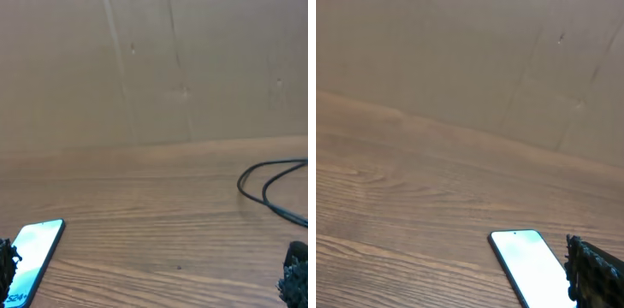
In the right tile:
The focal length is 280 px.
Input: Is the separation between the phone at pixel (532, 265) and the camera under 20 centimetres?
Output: no
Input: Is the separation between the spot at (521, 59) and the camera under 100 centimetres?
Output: yes
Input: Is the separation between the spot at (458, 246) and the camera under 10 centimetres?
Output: no
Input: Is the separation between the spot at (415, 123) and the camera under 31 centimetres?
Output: no
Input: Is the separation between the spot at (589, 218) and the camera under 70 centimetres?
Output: yes
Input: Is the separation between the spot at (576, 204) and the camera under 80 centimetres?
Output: yes
